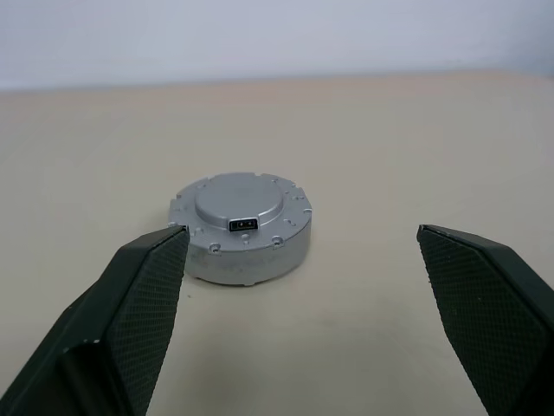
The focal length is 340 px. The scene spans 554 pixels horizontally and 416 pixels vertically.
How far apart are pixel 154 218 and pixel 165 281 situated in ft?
0.561

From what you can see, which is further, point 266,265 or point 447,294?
point 266,265

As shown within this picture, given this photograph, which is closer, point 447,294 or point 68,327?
point 68,327

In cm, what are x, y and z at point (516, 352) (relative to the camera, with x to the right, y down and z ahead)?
(4.4, 2.6, 6.2)

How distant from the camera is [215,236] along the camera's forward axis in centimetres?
17.7

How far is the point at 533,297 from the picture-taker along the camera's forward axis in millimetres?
60

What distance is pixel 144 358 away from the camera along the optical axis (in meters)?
0.068

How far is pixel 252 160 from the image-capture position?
0.320 metres

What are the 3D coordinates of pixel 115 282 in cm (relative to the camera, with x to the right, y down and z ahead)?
(-3.1, 1.4, 6.4)

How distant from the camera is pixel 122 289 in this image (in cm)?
6.2

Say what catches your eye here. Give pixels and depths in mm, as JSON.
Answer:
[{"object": "lid", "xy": [240, 202], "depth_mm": 190}]

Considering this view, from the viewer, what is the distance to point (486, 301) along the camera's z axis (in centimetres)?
7.0

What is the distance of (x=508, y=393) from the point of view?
64mm

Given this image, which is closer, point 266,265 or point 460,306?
point 460,306

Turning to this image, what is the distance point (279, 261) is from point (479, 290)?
118 mm

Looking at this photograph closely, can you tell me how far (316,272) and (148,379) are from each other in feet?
0.459

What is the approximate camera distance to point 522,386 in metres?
0.061

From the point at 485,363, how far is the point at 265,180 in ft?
0.515
